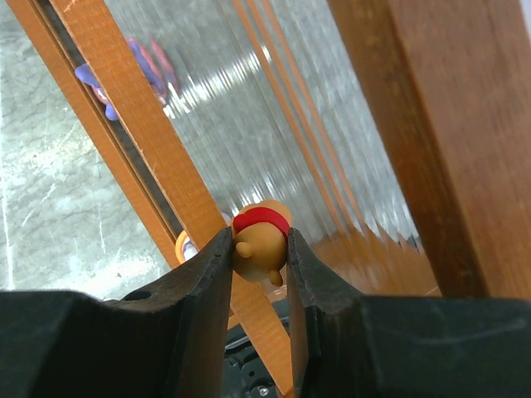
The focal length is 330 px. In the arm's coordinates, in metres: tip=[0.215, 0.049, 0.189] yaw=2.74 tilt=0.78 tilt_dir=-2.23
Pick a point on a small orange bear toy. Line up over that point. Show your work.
Small orange bear toy: at (262, 224)
Where the gripper would land: (260, 238)
Error right in the picture ≈ 0.000 m
Error up in the picture ≈ 0.008 m
Picture right, in the arm's axes = (cos(yaw), sin(yaw)) = (cos(2.74), sin(2.74)) = (-0.920, 0.391)
Picture up, in the arm's axes = (-sin(yaw), cos(yaw)) = (-0.391, -0.920)
Move = error right · picture right + error up · picture up = 0.000 · (-0.920, 0.391) + 0.008 · (-0.391, -0.920) = (-0.003, -0.007) m
Goal = tip + move = (0.215, 0.049) + (-0.003, -0.007) = (0.212, 0.042) m
Distance to move = √((-0.003)² + (-0.007)²) = 0.008 m
Already lined up (within 0.02 m)? 0.008 < 0.02, so yes
